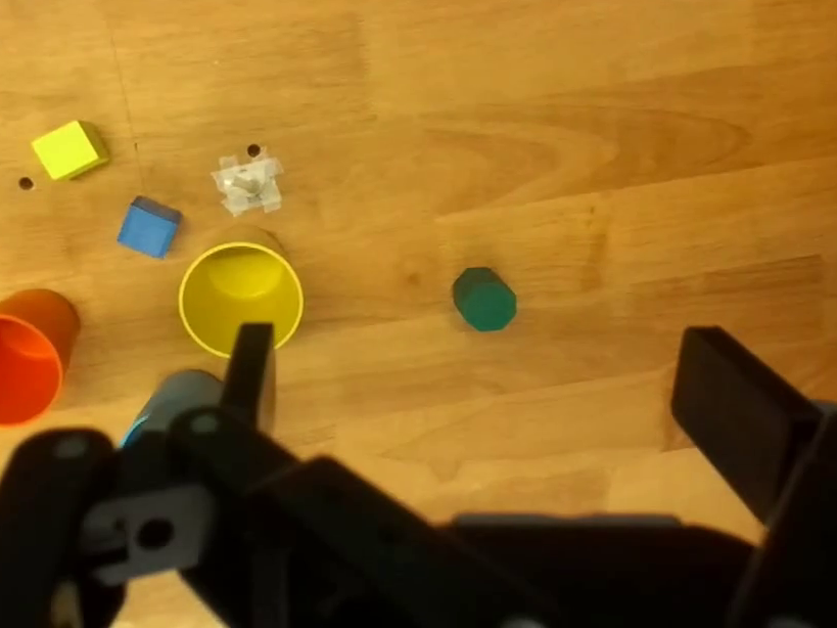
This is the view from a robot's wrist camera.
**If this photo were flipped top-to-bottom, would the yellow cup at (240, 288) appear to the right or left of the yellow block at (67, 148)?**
right

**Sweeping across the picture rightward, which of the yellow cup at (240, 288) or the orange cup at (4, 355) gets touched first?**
the orange cup

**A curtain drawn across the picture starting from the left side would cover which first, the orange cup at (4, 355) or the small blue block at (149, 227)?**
the orange cup

